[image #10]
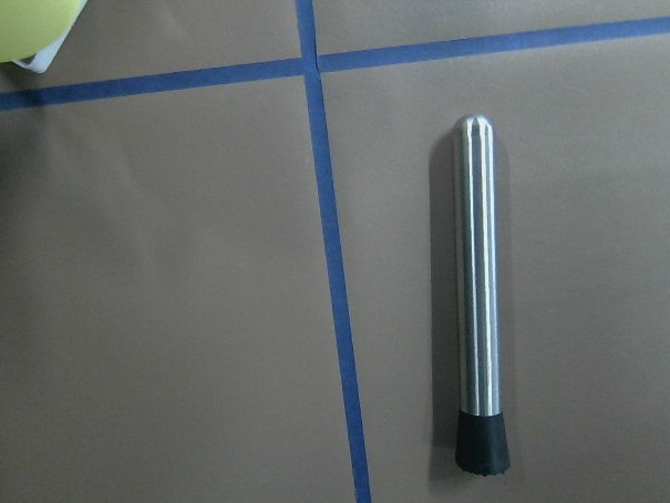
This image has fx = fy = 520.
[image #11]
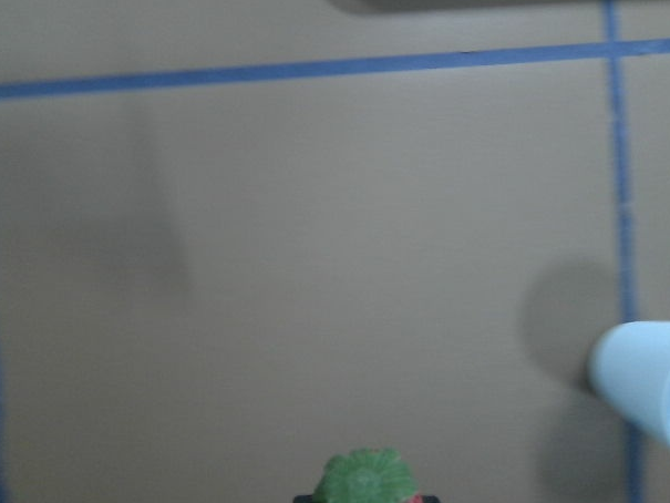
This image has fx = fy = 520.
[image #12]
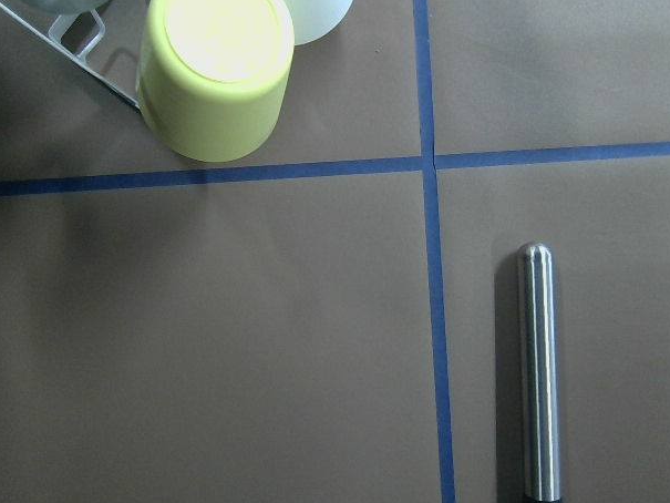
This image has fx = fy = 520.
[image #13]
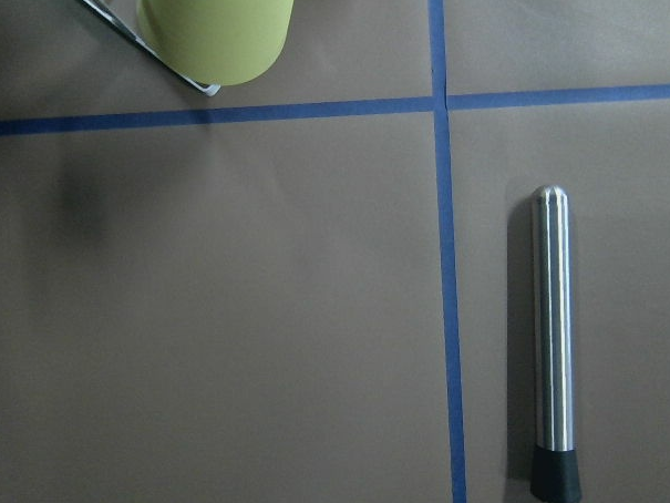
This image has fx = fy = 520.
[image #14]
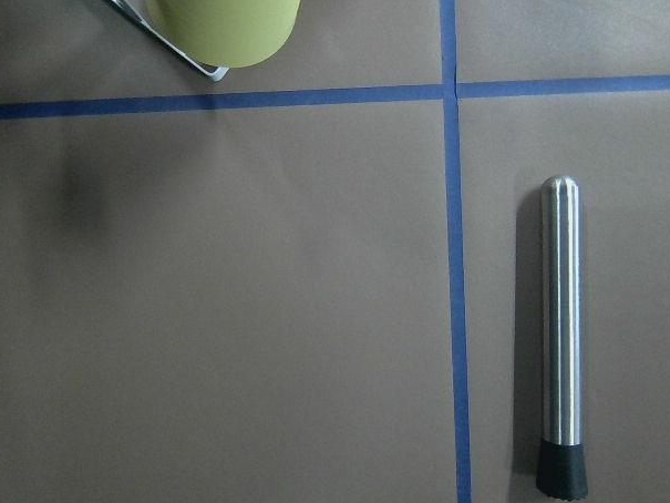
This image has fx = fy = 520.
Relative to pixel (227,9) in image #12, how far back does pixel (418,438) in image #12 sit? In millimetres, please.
168

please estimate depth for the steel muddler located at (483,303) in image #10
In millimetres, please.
300

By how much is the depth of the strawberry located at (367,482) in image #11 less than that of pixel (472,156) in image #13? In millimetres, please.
207

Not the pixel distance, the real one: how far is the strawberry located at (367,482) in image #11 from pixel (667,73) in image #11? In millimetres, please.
342

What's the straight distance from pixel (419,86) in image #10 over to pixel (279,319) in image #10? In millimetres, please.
161

